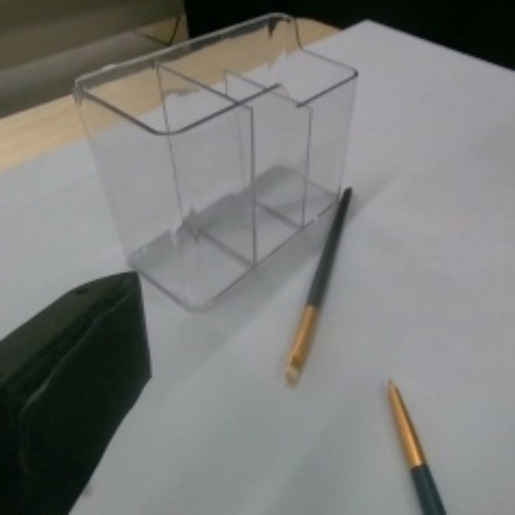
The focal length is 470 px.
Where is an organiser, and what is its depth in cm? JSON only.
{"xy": [215, 116], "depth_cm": 17.3}
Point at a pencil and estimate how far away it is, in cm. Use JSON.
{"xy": [301, 346], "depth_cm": 21.5}
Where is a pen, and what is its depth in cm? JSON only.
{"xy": [428, 494], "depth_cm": 17.4}
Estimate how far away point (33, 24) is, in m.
1.329
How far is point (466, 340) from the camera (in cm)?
23.2
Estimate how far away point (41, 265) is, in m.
0.244
